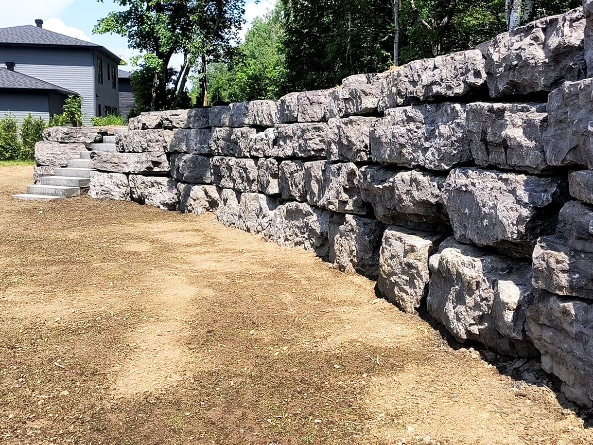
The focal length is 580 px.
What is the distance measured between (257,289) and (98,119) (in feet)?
47.3

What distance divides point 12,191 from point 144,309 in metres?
10.1

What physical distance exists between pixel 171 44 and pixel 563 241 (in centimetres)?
1673

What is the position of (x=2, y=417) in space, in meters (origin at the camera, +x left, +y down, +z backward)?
(1.73, 1.16, -3.64)

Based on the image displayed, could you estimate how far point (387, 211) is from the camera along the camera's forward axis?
5634mm

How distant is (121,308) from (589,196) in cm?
418

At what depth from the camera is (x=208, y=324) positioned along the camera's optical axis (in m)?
5.08

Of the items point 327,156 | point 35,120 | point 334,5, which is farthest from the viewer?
point 35,120

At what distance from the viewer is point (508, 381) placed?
145 inches

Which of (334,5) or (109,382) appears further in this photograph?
(334,5)

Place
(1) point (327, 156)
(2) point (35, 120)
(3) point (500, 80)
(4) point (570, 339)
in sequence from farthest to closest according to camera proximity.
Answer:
(2) point (35, 120), (1) point (327, 156), (3) point (500, 80), (4) point (570, 339)

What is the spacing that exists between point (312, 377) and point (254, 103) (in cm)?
608

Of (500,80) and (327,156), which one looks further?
(327,156)

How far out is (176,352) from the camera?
14.7 ft

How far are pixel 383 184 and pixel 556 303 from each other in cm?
258

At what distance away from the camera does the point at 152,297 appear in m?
5.87

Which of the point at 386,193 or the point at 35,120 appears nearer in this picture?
the point at 386,193

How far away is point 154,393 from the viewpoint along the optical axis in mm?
3854

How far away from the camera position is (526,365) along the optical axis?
3.75 m

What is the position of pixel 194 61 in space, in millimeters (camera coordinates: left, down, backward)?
(3190, -5063, -18617)

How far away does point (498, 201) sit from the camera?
388cm

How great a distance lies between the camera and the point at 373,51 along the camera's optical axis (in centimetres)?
1817

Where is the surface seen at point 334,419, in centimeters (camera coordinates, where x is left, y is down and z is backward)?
(-22, 115, -341)
